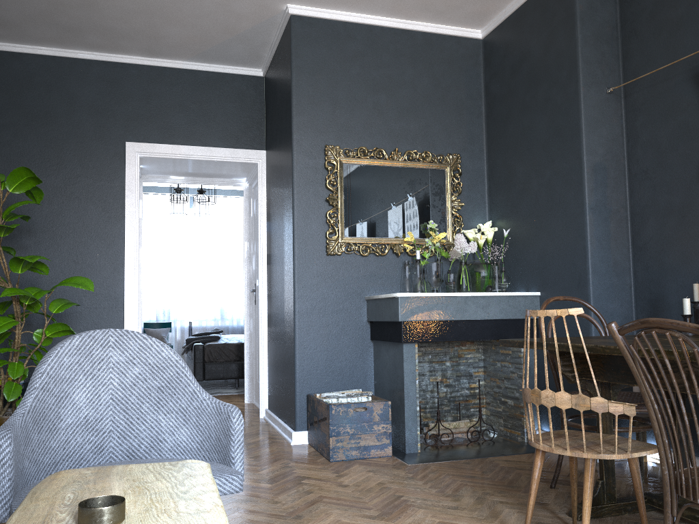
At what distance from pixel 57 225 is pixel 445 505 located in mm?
3679

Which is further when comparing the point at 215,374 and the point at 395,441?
the point at 215,374

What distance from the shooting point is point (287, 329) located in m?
4.31

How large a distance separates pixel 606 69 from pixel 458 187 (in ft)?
4.14

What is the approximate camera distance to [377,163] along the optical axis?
4302 millimetres

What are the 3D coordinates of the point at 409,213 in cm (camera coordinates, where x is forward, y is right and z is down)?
(435, 43, -42)

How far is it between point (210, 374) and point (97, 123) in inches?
117

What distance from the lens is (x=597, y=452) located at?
199cm

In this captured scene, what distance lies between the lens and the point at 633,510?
2.50 meters

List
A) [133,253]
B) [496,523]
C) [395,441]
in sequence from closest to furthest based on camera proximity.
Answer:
[496,523] → [395,441] → [133,253]

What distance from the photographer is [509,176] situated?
14.1 feet

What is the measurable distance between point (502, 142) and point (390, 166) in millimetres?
832

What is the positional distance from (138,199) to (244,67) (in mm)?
1464

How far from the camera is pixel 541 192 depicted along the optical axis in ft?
12.9

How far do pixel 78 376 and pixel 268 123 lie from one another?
363 cm

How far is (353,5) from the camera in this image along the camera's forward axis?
13.9 ft

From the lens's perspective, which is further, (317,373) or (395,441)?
(317,373)

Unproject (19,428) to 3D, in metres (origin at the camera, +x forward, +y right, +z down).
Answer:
(1.57, -0.86, 0.41)

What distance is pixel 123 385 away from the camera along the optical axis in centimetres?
190

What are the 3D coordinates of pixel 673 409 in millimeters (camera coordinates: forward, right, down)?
(2642, 1414, 603)

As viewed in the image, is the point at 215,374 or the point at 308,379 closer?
the point at 308,379

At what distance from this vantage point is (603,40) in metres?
3.64

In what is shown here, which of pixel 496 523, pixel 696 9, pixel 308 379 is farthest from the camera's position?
pixel 308 379
